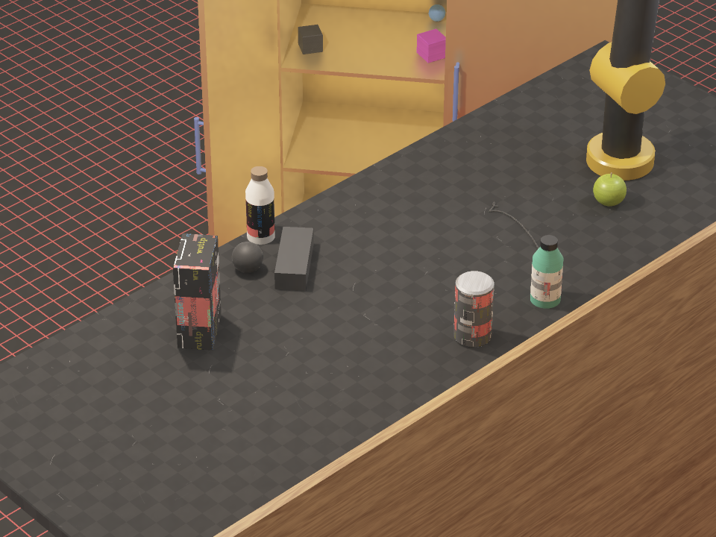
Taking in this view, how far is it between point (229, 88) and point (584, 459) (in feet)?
4.553

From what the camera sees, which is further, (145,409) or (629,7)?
(629,7)

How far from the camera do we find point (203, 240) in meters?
3.876

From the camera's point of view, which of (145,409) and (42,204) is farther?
(42,204)

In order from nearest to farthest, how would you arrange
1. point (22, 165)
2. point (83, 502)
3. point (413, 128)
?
point (83, 502), point (413, 128), point (22, 165)

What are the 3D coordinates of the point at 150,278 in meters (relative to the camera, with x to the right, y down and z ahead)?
(-0.502, 0.024, 5.482)

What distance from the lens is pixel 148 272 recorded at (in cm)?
550.1

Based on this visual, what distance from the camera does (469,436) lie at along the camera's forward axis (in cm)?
364.2

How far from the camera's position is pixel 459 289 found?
3.859 meters

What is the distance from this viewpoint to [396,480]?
3548mm

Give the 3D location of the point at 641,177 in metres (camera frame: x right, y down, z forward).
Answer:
(0.540, -0.174, 4.327)

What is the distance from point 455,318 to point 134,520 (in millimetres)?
690

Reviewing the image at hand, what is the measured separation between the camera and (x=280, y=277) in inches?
158.85

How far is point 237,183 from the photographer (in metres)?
5.098

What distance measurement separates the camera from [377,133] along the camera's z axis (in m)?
5.471

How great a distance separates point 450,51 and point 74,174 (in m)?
1.225

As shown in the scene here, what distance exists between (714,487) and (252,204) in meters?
1.056
